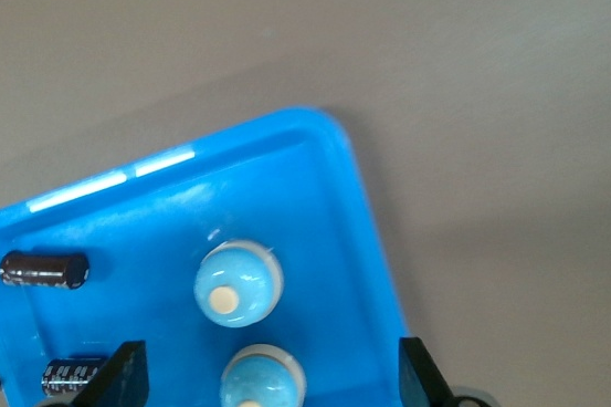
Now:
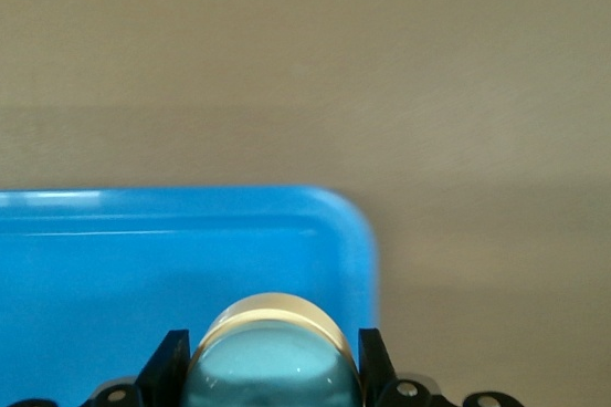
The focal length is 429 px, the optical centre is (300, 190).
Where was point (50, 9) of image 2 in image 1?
[102, 51]
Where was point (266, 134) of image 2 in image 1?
[257, 85]
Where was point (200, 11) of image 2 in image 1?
[190, 17]
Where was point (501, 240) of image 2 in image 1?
[456, 108]
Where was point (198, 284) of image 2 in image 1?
[241, 202]
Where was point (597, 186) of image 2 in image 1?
[528, 39]
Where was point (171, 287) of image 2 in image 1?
[225, 208]
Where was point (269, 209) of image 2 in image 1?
[262, 131]
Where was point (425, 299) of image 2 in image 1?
[408, 170]
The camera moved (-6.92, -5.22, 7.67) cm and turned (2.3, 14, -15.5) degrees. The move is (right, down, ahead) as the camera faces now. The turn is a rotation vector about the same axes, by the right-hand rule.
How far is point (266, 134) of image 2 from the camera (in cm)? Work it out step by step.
In image 1: (257, 85)
Lens distortion: small
With the camera's turn undone = (257, 85) rotated by (-2.3, -14, 15.5) degrees = (178, 76)
Shift in x = 178 - 266 = -88 px
Pixels from centre = 178 - 300 = -122 px
Depth = (focal length * move right - pixels from centre * move ahead) / shift = (429 * (-6.92) - (-122) * 7.67) / (-88) = (-2968.68 - (-935.74)) / (-88) = -2032.94 / (-88) = 23.1 cm
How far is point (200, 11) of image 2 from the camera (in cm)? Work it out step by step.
In image 1: (190, 17)
Lens distortion: small
With the camera's turn undone = (190, 17) rotated by (-2.3, -14, 15.5) degrees = (127, -16)
Shift in x = 127 - 200 = -73 px
Pixels from centre = 127 - 300 = -173 px
Depth = (focal length * move right - pixels from centre * move ahead) / shift = (429 * (-6.92) - (-173) * 7.67) / (-73) = (-2968.68 - (-1326.91)) / (-73) = -1641.77 / (-73) = 22.5 cm
